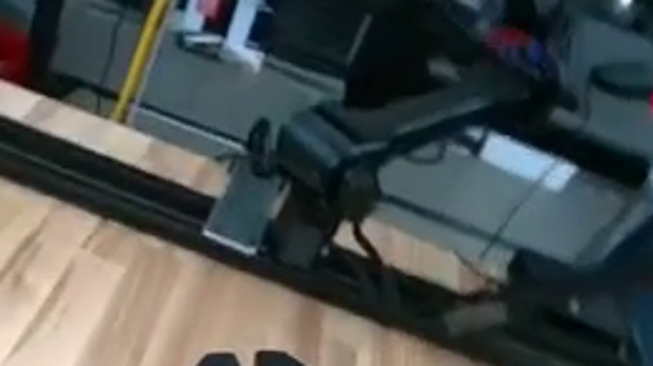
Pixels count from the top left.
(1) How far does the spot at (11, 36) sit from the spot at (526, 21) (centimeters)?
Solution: 205 cm
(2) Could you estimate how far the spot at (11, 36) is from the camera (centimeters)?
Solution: 244 cm
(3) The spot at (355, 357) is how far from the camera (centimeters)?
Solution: 69 cm
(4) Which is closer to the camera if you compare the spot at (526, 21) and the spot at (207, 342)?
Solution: the spot at (207, 342)
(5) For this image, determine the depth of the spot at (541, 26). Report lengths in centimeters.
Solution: 78 cm
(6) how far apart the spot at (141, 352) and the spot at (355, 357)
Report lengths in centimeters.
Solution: 19 cm
